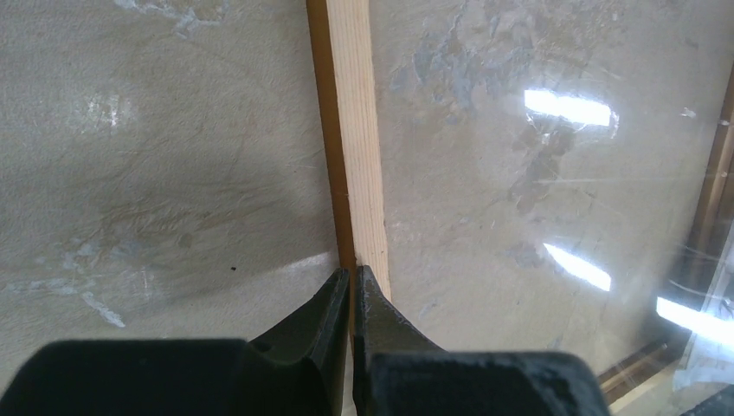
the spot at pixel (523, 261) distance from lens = 23 cm
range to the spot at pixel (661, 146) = 26 cm
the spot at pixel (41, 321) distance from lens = 12 cm
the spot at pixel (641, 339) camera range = 33 cm
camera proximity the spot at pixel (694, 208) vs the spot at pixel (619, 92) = the spot at pixel (619, 92)
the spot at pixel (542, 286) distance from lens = 24 cm
